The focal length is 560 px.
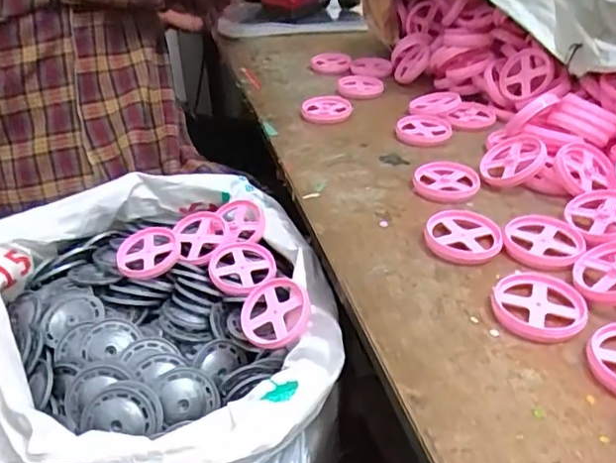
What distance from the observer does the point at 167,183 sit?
654 millimetres

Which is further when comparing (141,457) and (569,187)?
(569,187)

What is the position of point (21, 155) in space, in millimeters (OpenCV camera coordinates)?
(-369, -98, 717)

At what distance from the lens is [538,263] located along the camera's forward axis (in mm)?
471

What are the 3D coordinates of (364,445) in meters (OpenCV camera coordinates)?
(0.097, 0.365, 0.967)

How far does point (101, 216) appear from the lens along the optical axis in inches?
25.04

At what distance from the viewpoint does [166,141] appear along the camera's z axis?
0.798 meters

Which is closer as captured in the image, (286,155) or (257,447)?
(257,447)

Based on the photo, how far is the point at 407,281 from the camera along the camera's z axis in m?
0.458

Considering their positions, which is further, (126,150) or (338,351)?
(126,150)

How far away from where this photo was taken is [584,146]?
572mm

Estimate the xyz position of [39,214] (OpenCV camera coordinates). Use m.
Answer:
(-0.296, -0.019, 0.613)

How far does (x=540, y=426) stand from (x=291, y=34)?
2.901 feet

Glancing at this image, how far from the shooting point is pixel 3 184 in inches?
29.73

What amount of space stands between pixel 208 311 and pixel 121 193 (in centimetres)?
20.1

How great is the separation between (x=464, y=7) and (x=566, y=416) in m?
0.651

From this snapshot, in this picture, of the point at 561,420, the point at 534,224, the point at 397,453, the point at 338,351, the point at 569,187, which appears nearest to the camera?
the point at 561,420

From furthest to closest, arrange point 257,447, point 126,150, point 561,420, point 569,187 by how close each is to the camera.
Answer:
point 126,150 → point 569,187 → point 257,447 → point 561,420

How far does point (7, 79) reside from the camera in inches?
27.43

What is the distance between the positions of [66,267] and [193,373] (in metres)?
0.207

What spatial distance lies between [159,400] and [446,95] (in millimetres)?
543

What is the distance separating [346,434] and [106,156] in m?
0.609

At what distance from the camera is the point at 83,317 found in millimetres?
510
